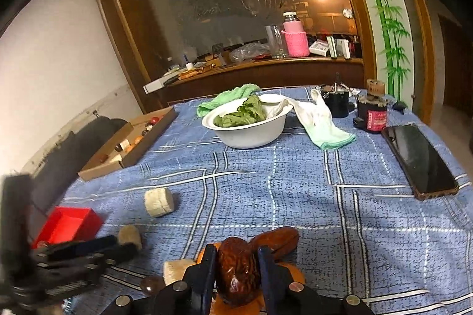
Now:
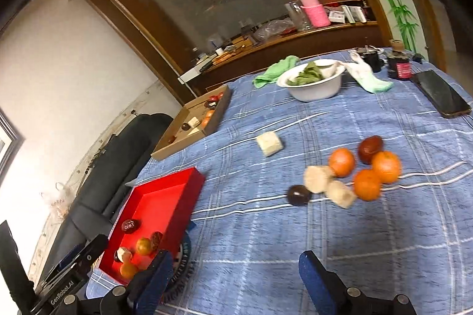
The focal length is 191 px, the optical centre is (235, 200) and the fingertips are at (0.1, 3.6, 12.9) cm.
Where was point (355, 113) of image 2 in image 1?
[275, 182]
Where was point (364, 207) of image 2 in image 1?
out of view
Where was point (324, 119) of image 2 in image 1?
[233, 182]
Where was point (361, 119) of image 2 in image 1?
[281, 191]
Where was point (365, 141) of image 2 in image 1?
[269, 233]
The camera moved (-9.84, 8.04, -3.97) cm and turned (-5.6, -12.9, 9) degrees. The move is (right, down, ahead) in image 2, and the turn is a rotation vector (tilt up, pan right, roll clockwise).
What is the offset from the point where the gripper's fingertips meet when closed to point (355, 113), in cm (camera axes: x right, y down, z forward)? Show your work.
Match in image 1: (275, 182)
Lens distortion: too large to triangulate
Estimated depth ≈ 21.7 cm
Right of the camera ≈ 17.7 cm
Down from the camera ≈ -12.7 cm
Offset = (right, down, depth) − fingertips = (17.7, -12.7, 21.7) − (0.1, 3.6, 12.9) = (17.6, -16.3, 8.8) cm
If I closed now, would that point be between the fingertips? no
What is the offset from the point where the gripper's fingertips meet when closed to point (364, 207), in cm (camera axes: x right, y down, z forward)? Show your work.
Match in image 1: out of view, so can't triangulate
Estimated depth ≈ 16.8 cm
Right of the camera ≈ 13.6 cm
Down from the camera ≈ 0.8 cm
Offset = (right, down, depth) − fingertips = (13.6, 0.8, 16.8) − (0.1, 3.6, 12.9) = (13.5, -2.8, 3.9) cm
If I closed now, would that point be between the fingertips? no
